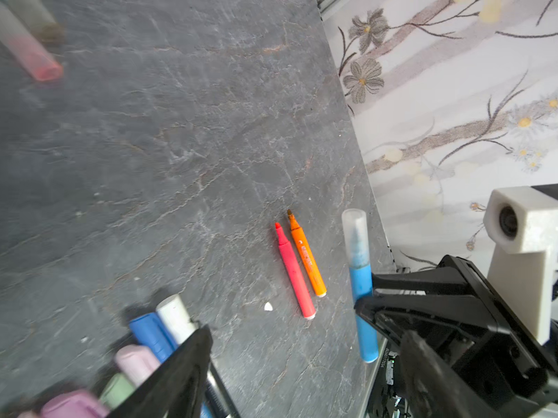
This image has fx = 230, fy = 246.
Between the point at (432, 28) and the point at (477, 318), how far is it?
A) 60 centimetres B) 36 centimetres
A)
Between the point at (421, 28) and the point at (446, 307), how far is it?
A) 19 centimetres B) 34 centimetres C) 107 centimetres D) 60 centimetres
D)
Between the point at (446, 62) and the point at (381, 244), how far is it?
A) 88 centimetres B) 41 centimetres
B)
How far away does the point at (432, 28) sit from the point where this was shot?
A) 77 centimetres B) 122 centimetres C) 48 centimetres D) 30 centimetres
C)
